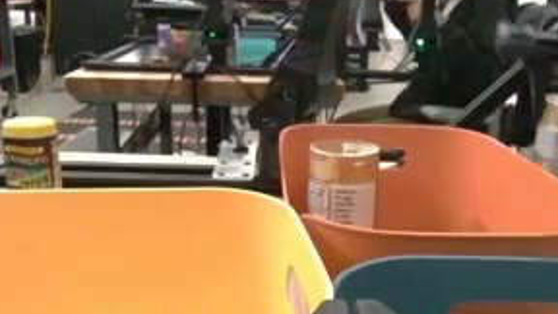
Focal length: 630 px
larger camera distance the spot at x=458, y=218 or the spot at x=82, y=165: spot at x=82, y=165
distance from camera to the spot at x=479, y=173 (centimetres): 57.9
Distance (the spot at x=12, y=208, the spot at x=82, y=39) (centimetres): 395.7
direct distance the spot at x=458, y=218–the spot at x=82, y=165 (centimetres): 50.9
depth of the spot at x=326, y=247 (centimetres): 37.0
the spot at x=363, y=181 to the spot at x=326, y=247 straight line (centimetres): 13.3
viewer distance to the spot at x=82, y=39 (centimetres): 409.5
